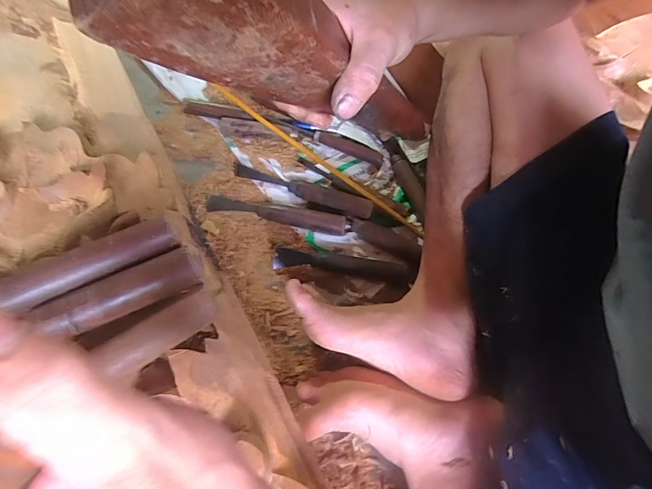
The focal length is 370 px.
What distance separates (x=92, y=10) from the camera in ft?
0.409

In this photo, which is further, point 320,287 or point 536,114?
point 320,287

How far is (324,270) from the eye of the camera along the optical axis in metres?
0.515

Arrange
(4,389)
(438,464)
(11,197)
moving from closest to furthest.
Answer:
(4,389) < (11,197) < (438,464)

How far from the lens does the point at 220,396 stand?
0.261 m

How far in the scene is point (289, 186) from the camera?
557 mm

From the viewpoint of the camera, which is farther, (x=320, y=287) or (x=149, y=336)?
(x=320, y=287)

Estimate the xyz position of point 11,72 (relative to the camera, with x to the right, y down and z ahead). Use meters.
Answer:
(-0.350, -0.191, 0.394)

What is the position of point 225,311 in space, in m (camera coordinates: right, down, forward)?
(-0.082, 0.054, 0.308)

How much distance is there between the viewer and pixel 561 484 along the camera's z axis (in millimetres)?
303

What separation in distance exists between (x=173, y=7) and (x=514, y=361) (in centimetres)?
39.0

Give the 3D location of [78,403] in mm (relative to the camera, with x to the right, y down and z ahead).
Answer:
(-65, 41, 99)

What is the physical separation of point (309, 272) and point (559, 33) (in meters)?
0.391

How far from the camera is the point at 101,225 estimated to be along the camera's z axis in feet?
1.043

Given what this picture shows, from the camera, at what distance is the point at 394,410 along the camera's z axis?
0.379m

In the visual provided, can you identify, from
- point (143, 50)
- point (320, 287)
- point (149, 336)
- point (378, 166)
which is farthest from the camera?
point (378, 166)

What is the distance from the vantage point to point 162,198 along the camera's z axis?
0.354 m

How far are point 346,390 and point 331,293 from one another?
0.148 meters

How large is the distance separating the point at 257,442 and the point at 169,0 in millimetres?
260

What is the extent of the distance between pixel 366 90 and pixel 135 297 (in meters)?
0.205

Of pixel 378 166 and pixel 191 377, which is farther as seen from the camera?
pixel 378 166

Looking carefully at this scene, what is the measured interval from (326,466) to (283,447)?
159 mm

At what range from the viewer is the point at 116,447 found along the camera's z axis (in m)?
0.105
